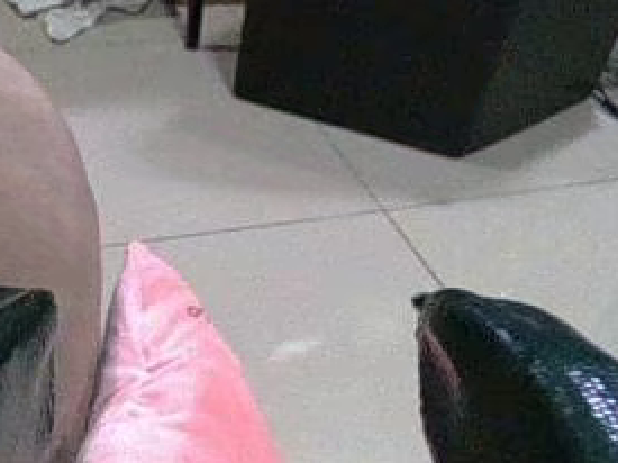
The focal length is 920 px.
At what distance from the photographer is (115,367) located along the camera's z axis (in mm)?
603

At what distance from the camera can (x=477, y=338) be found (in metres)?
0.09

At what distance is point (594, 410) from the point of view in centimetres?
7.3

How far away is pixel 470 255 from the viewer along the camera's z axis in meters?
1.28

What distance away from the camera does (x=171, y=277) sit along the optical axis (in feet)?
2.26

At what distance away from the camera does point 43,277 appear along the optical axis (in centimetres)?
58.7

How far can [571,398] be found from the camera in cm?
7.5

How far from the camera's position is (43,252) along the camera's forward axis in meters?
0.60

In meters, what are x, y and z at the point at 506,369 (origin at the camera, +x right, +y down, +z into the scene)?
(0.017, 0.012, 0.083)

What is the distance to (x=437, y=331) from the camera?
10.0 centimetres
